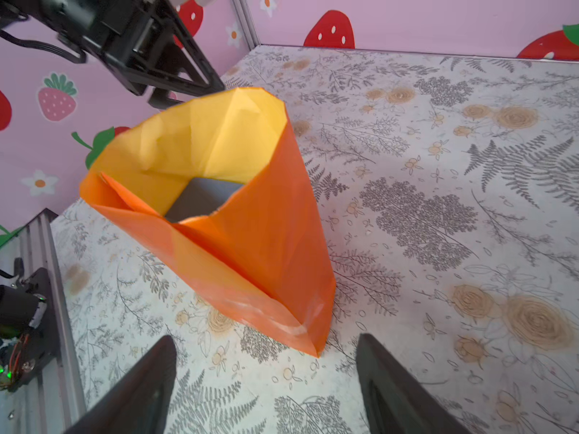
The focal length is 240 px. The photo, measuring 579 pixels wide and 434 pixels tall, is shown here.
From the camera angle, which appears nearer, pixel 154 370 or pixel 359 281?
pixel 154 370

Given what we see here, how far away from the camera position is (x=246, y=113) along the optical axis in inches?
7.12

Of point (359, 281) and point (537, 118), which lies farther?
point (537, 118)

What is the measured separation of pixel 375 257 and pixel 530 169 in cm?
19.1

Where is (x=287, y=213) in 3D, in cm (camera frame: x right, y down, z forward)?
(-0.2, -0.2, 13.7)

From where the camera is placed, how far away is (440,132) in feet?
1.16

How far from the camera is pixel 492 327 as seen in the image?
22.5 cm

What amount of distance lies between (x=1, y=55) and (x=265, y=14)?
1.960 ft

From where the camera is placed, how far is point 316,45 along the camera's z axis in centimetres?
63.2

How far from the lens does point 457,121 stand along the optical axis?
35.6cm

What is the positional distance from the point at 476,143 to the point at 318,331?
0.970 ft

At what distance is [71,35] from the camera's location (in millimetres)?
184

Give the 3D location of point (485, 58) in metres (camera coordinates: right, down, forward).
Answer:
(0.304, -0.232, 0.409)

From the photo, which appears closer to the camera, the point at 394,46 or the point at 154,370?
the point at 154,370

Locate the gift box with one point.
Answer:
[201, 199]

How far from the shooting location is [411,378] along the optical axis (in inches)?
2.96

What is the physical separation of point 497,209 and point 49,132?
2.676ft

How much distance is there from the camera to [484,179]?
299mm
